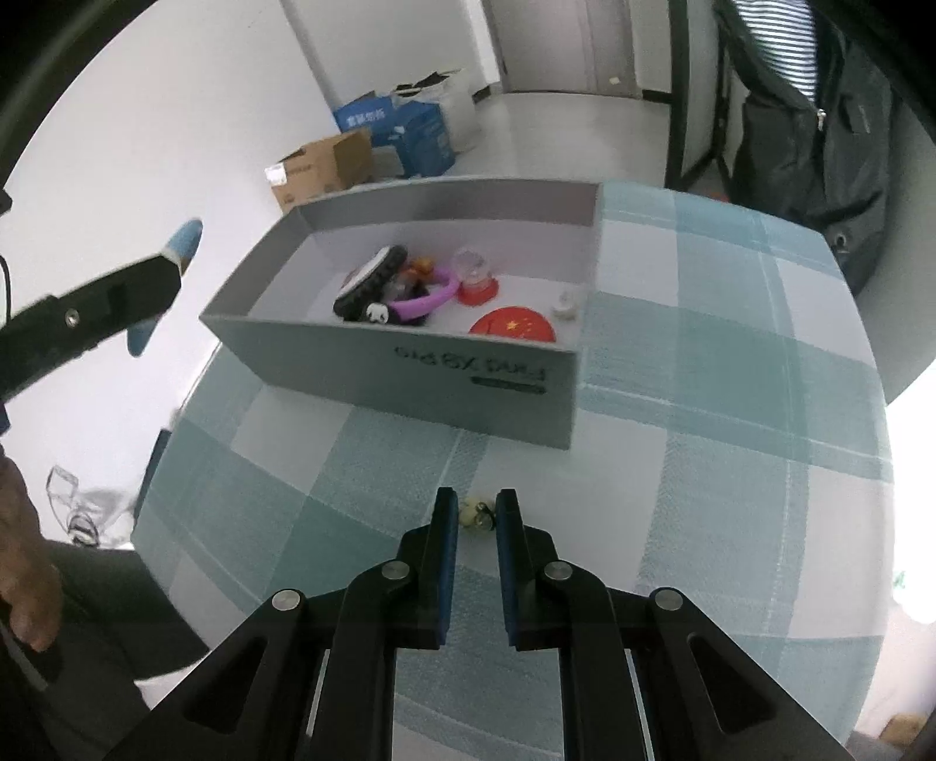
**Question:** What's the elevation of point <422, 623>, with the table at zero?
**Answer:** Around 2.3 inches.

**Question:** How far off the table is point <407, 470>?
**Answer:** Around 0.0 inches.

